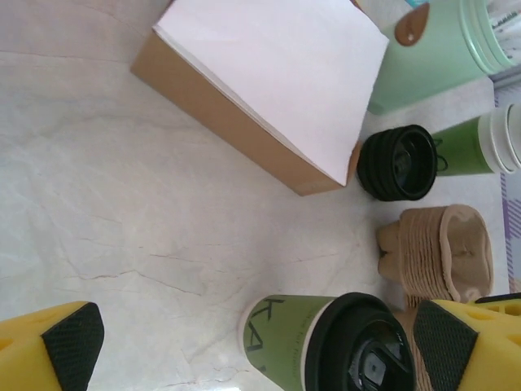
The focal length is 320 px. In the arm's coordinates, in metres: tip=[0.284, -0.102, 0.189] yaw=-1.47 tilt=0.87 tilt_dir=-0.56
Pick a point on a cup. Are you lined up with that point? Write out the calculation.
Cup: pixel (297, 342)
Going straight down, the gripper lands at: (116, 283)
Gap right in the image ≈ 0.092 m
Gap up in the image ≈ -0.036 m
Image right, in the arm's axes = (cos(yaw), sin(yaw)) = (cos(-1.47), sin(-1.47)) = (0.101, -0.995)
Image up, in the arm's axes = (-sin(yaw), cos(yaw)) = (0.995, 0.101)
Move = gap right * image right + gap up * image up = 0.092 * (0.101, -0.995) + (-0.036) * (0.995, 0.101) = (-0.027, -0.095) m
Target = tip + move = (0.284, -0.102) + (-0.027, -0.095) = (0.257, -0.197) m
Length of the move = sqrt((-0.027)^2 + (-0.095)^2) = 0.099 m
Lined up (within 0.02 m)? 0.099 >= 0.02, so no
